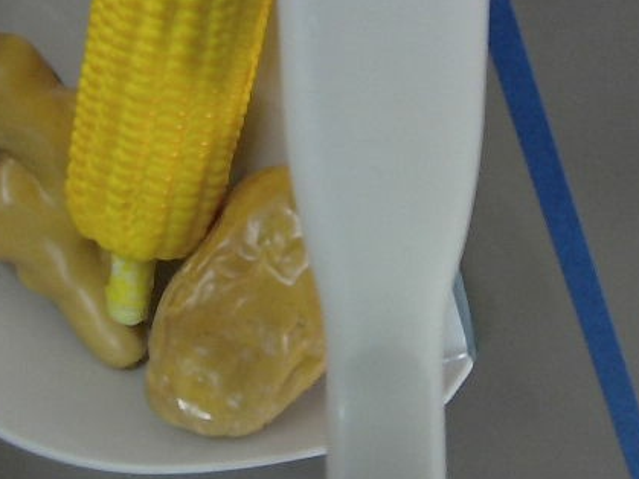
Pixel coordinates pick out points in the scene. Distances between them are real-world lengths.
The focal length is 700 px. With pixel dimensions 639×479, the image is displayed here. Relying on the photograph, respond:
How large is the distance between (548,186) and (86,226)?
14.3cm

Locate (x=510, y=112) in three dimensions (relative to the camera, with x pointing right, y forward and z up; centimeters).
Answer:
(5.9, 21.5, 3.9)

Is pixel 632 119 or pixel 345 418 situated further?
pixel 632 119

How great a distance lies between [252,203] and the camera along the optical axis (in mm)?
203

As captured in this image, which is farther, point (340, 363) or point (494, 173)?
point (494, 173)

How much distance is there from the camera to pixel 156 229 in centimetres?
20.5

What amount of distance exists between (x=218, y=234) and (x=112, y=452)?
0.289 ft

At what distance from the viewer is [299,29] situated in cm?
11.1

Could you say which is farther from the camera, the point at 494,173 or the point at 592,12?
the point at 494,173

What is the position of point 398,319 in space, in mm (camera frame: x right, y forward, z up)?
(13, 121, -14)

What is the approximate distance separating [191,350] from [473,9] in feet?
0.437

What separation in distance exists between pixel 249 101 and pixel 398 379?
12.3cm

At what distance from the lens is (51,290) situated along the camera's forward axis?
0.782 feet

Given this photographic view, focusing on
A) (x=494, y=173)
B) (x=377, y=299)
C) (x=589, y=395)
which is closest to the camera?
(x=377, y=299)

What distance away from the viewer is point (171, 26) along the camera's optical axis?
0.178 meters

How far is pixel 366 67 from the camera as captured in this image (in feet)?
0.363

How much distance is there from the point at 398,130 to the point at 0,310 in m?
0.180

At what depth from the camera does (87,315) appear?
24.0 cm

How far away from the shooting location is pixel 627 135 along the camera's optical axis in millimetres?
211

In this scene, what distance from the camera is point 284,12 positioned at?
0.113m

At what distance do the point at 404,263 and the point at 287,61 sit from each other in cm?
3.9

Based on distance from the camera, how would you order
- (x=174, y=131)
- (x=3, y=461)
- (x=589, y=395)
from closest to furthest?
1. (x=174, y=131)
2. (x=589, y=395)
3. (x=3, y=461)

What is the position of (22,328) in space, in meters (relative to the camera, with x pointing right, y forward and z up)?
(-0.101, 0.243, -0.030)
